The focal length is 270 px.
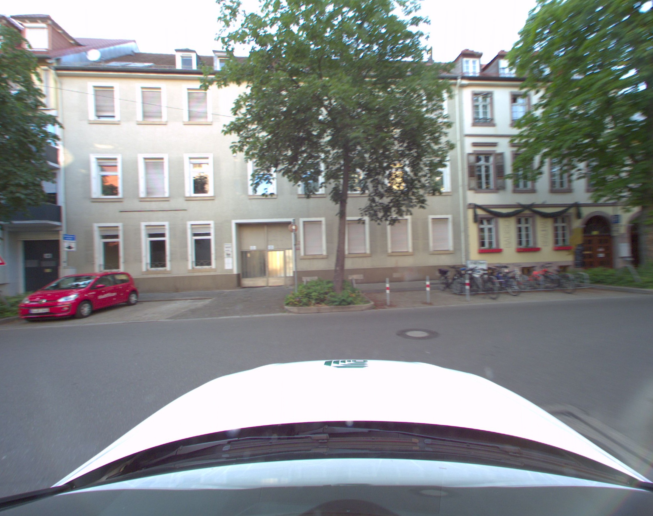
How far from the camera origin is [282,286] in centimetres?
1556

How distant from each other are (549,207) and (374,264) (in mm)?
11480

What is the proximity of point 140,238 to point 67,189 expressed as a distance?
4.48m

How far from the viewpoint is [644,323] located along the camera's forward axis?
5196mm

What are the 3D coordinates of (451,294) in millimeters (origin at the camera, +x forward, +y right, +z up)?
(10910, 5295, -1504)

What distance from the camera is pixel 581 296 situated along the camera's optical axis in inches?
362

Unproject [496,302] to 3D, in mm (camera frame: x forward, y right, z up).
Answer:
(8689, 5774, -1509)

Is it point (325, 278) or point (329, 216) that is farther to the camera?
point (329, 216)

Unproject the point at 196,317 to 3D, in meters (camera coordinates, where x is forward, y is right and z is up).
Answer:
(8.72, -4.11, -1.87)

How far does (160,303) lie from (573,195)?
77.7 feet

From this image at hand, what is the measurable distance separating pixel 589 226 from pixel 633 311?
15.7 m

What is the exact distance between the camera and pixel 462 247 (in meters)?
15.4

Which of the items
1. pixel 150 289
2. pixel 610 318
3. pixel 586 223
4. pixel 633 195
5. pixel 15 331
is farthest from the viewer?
pixel 586 223

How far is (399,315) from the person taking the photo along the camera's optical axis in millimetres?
7070

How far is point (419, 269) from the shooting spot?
50.3ft

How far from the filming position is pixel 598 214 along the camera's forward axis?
15.7 meters

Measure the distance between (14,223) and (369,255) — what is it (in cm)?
1620

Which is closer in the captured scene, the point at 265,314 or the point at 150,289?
the point at 265,314

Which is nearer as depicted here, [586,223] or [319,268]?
[319,268]

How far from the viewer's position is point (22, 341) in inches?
258

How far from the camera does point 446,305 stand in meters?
8.68

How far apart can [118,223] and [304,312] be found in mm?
12823

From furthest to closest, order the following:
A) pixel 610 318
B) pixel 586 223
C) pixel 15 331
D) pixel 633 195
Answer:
pixel 586 223
pixel 633 195
pixel 15 331
pixel 610 318
